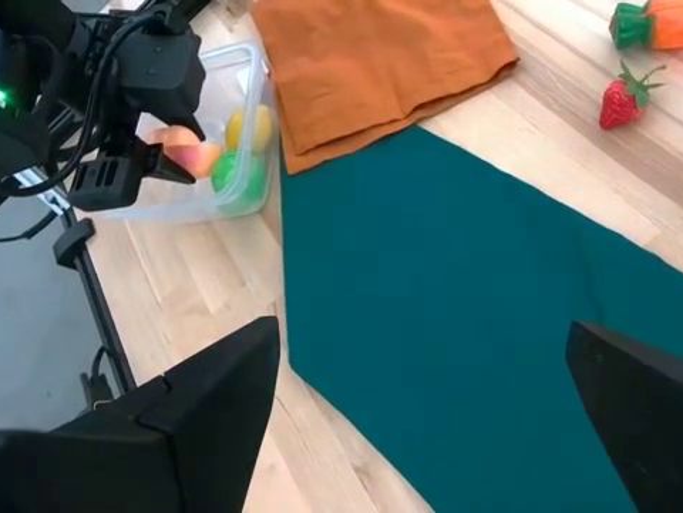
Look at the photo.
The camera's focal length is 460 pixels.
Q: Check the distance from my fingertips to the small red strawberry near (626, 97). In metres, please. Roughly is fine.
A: 0.31
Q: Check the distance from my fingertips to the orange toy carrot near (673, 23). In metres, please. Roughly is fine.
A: 0.35
